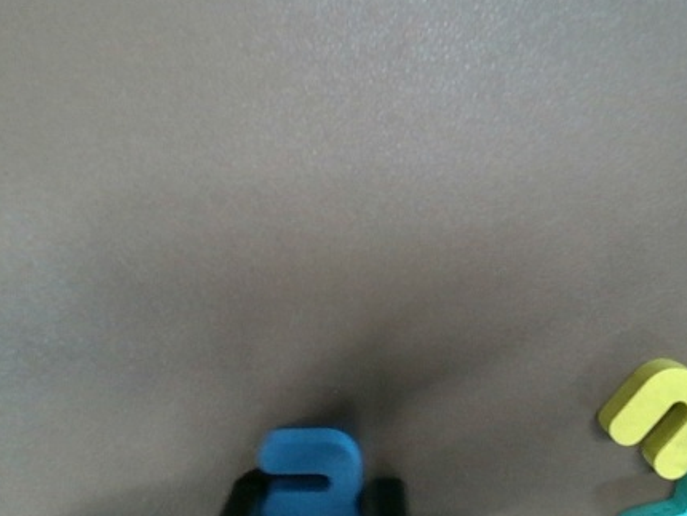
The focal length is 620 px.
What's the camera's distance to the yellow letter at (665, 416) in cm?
Roughly 14.8 centimeters
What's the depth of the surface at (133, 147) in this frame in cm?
Roughly 14.2 centimeters
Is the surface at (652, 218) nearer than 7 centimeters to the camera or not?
No
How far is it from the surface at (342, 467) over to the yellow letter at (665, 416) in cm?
Roughly 8.0 centimeters
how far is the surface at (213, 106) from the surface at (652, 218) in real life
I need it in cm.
Roughly 10.4 centimeters
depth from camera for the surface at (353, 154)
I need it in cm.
Roughly 14.1 centimeters
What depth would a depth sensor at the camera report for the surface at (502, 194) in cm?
Roughly 14.2 centimeters
